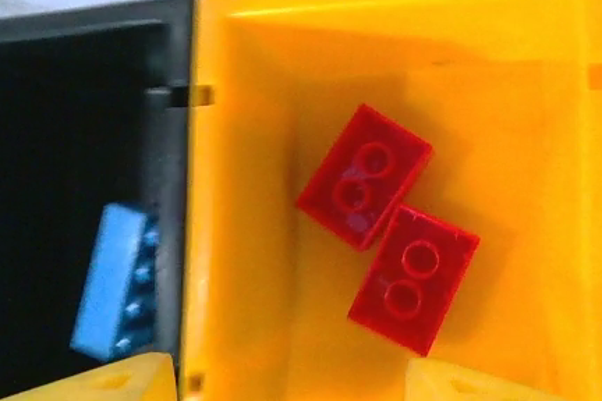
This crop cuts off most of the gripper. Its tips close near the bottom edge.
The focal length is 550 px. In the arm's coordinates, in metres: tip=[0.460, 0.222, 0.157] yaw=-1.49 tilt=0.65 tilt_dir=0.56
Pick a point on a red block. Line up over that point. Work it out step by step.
Red block: pixel (375, 160)
Going straight down, the gripper lands at: (395, 313)
Error right in the picture ≈ -0.005 m
Error up in the picture ≈ 0.057 m
Picture right, in the arm's axes = (cos(yaw), sin(yaw)) = (cos(-1.49), sin(-1.49)) = (0.081, -0.997)
Picture up, in the arm's axes = (-sin(yaw), cos(yaw)) = (0.997, 0.081)
Move = error right × picture right + error up × picture up = -0.005 × (0.081, -0.997) + 0.057 × (0.997, 0.081) = (0.056, 0.010) m
New position = tip + move = (0.460, 0.222) + (0.056, 0.010) = (0.516, 0.232) m
Distance to move = √(0.056² + 0.010²) = 0.057 m
Already lined up (within 0.02 m)? 0.057 ≥ 0.02, so no
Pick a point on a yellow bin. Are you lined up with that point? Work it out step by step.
Yellow bin: pixel (492, 57)
Going straight down, the gripper lands at: (395, 313)
Error right in the picture ≈ 0.038 m
Error up in the picture ≈ 0.094 m
Picture right, in the arm's axes = (cos(yaw), sin(yaw)) = (cos(-1.49), sin(-1.49)) = (0.081, -0.997)
Picture up, in the arm's axes = (-sin(yaw), cos(yaw)) = (0.997, 0.081)
Move = error right × picture right + error up × picture up = 0.038 × (0.081, -0.997) + 0.094 × (0.997, 0.081) = (0.097, -0.030) m
New position = tip + move = (0.460, 0.222) + (0.097, -0.030) = (0.557, 0.192) m
Distance to move = √(0.097² + (-0.030)²) = 0.102 m
Lined up (within 0.02 m)? 0.102 ≥ 0.02, so no
